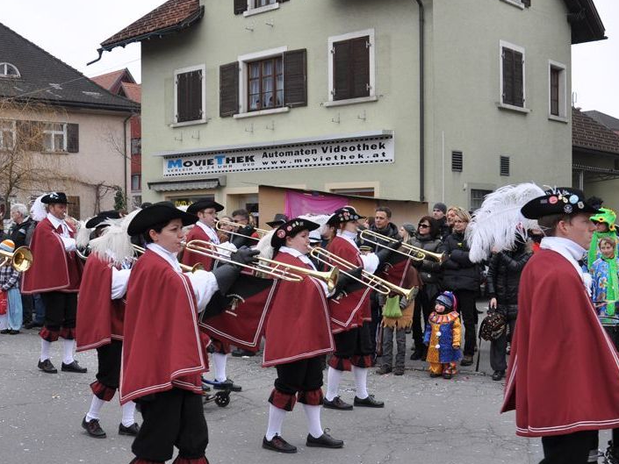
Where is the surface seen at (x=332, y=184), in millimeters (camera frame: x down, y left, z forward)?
(-1119, -536, 19963)

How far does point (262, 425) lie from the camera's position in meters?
7.67

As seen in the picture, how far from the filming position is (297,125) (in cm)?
2057

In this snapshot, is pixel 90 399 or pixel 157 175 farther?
pixel 157 175

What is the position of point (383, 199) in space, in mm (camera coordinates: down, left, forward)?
(-653, -1481, 17055)

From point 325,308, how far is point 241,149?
49.5 ft

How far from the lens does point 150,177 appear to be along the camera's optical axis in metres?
23.9

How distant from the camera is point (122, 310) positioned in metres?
7.45

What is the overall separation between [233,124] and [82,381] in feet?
43.0

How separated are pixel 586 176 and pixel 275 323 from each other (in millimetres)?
21391

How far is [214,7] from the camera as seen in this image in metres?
22.2

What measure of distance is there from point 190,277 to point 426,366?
6.10 meters

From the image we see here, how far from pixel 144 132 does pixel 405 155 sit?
29.2 feet

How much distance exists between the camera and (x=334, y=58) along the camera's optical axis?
19.7 metres

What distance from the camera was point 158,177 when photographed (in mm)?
23823

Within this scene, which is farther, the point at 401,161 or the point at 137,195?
the point at 137,195

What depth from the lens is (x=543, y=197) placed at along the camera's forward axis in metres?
4.39

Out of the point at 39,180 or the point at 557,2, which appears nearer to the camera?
the point at 557,2

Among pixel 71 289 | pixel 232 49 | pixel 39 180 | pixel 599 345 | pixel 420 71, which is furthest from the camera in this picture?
pixel 39 180

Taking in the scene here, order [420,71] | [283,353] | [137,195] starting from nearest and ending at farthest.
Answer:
[283,353] → [420,71] → [137,195]

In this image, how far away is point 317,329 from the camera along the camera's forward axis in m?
6.85

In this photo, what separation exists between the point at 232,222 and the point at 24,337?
4.00m

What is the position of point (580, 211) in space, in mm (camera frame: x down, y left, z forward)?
(-101, -1369, 4323)
